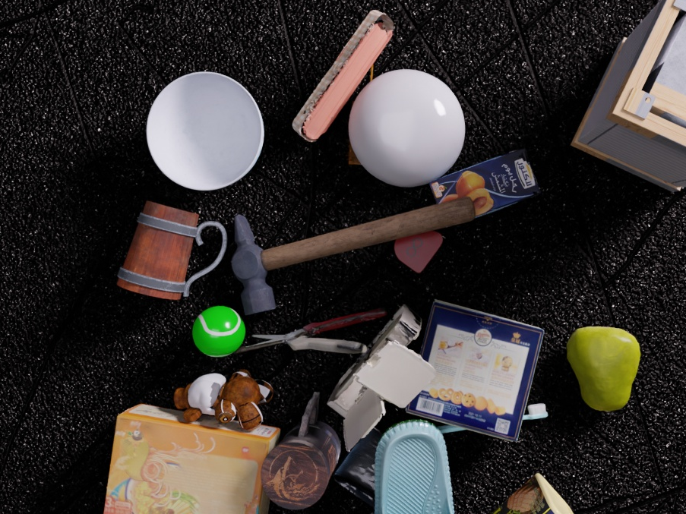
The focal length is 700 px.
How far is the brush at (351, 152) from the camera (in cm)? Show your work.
Opposite edges: (370, 66), (354, 165)
Real span parallel to the image plane ≈ 13.0 cm
Span in the image = √((370 − 354)² + (165 − 66)²) = 100 px
Depth = focal length × real span ÷ span in the image = 700 × 13.0 ÷ 100 = 91.0 cm
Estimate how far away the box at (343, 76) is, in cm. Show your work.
Opposite edges: (387, 14), (300, 136)
Real span parallel to the image plane ≈ 18.9 cm
Span in the image = √((387 − 300)² + (136 − 14)²) = 150 px
Depth = focal length × real span ÷ span in the image = 700 × 18.9 ÷ 150 = 88.2 cm
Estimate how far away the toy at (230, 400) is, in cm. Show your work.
Opposite edges: (174, 390), (266, 402)
Real span parallel to the image plane ≈ 11.8 cm
Span in the image = √((266 − 174)² + (402 − 390)²) = 93 px
Depth = focal length × real span ÷ span in the image = 700 × 11.8 ÷ 93 = 88.8 cm
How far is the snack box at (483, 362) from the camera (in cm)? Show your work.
Opposite edges: (490, 314), (462, 429)
Real span parallel to the image plane ≈ 14.9 cm
Span in the image = √((490 − 462)² + (429 − 314)²) = 118 px
Depth = focal length × real span ÷ span in the image = 700 × 14.9 ÷ 118 = 88.4 cm
